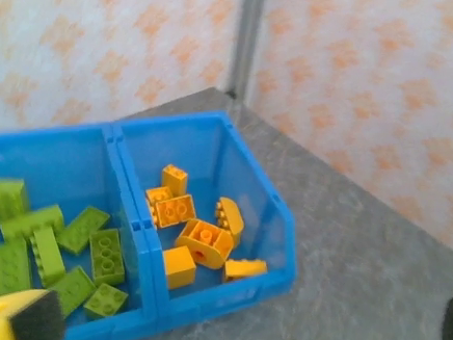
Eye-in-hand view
how far to the blue bin at x=228, y=290 from the fingertips
Use mm. Roughly is fine. Reply in plain English.
Approximately 337 millimetres.

